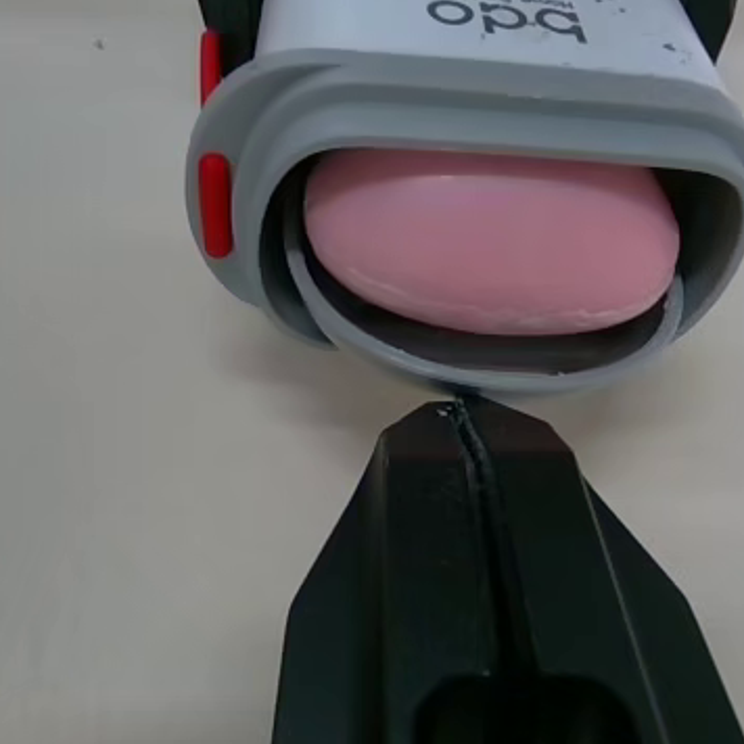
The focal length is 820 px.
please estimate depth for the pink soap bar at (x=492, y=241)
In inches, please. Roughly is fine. around 4 in
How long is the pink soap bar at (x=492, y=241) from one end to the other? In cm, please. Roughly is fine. around 5 cm
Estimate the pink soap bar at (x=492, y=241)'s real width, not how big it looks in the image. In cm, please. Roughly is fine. around 2 cm
